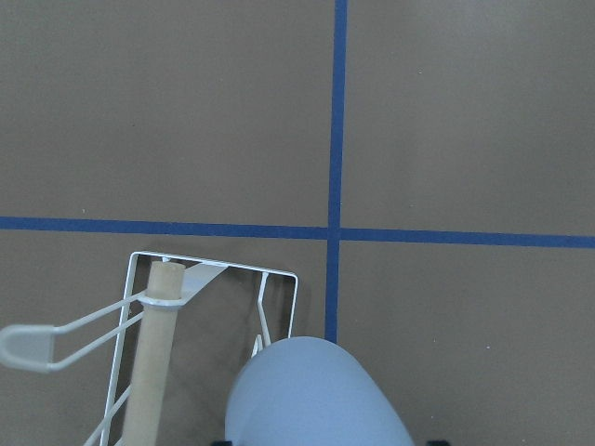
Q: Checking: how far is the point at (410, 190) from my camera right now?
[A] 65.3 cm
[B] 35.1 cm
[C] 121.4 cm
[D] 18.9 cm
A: B
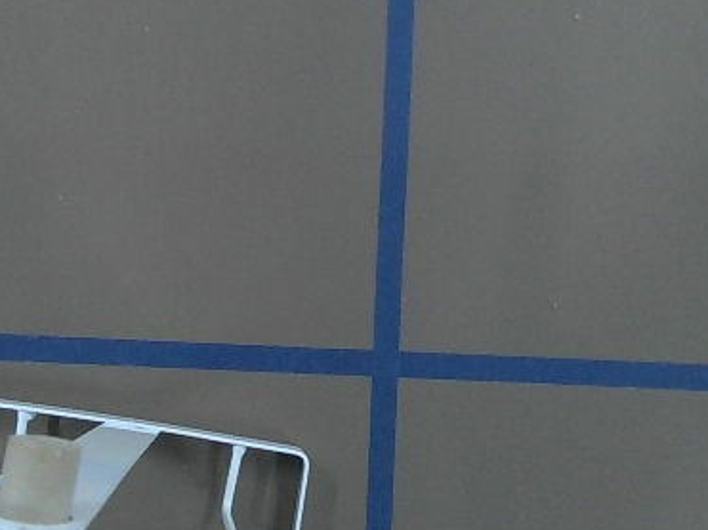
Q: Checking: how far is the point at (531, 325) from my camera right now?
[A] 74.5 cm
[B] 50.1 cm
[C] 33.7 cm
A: C
